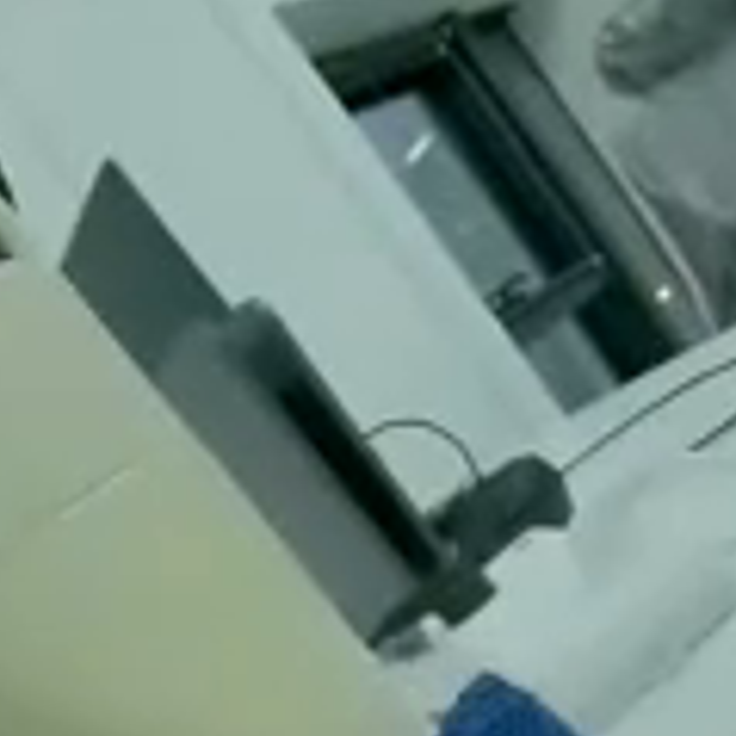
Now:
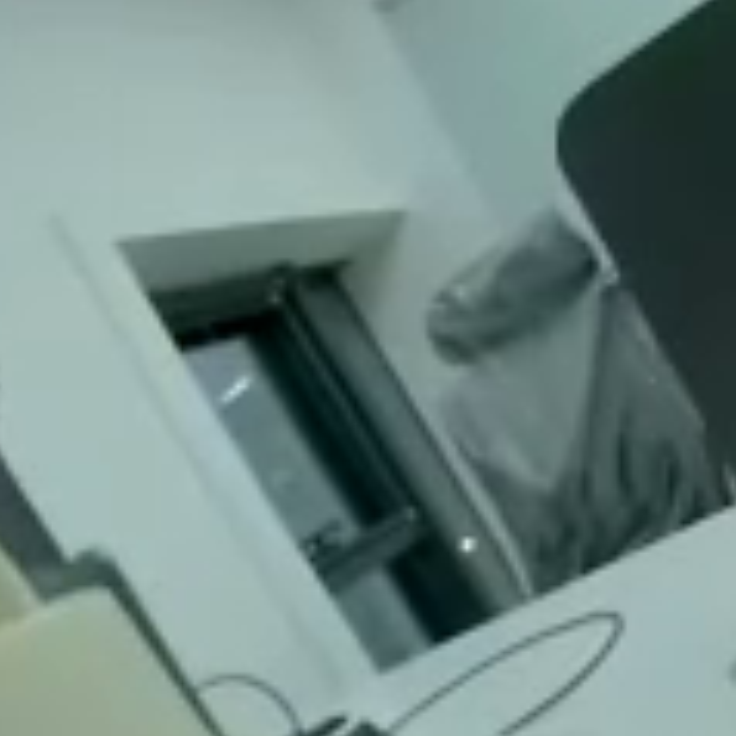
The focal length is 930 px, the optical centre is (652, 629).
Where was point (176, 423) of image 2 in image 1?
[353, 188]
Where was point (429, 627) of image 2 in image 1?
[617, 370]
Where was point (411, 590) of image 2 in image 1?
[600, 336]
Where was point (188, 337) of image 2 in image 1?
[357, 98]
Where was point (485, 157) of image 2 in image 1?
out of view
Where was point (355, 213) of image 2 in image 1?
out of view
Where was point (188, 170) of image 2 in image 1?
out of view
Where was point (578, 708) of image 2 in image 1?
out of view
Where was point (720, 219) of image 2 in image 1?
out of view
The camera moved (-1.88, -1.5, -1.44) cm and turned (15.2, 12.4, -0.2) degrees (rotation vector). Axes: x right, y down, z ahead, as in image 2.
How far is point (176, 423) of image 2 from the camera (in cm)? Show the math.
Same point in image 1: (353, 188)
Lens distortion: too large to triangulate
Depth by eye ~ 177.6 cm
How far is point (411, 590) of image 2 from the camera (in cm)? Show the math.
Same point in image 1: (600, 336)
Lens distortion: too large to triangulate
Depth by eye ~ 283.7 cm
